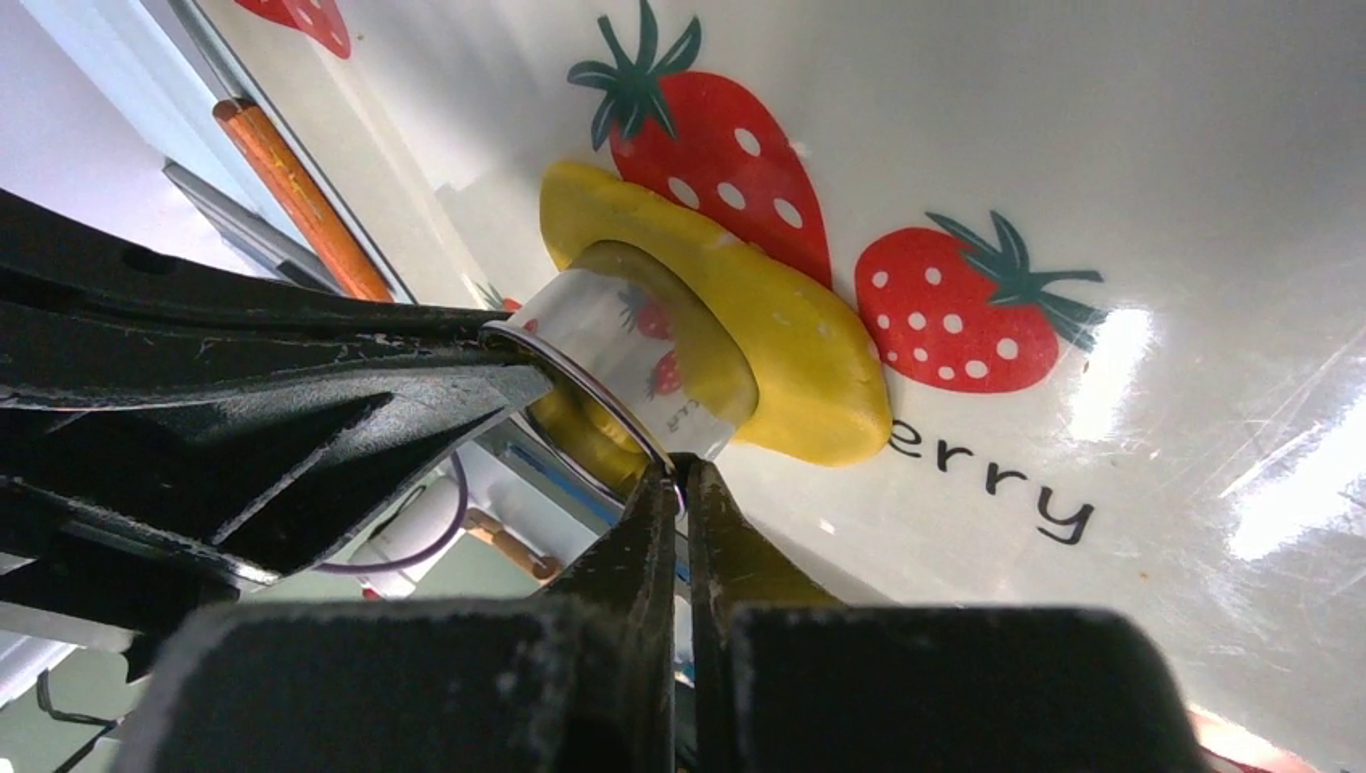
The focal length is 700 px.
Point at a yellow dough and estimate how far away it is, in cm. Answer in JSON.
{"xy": [822, 414], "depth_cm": 14.0}
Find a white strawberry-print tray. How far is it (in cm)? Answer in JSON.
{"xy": [1055, 176], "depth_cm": 7.7}
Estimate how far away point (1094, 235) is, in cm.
7.9
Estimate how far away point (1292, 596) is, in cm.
9.9
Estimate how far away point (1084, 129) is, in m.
0.07
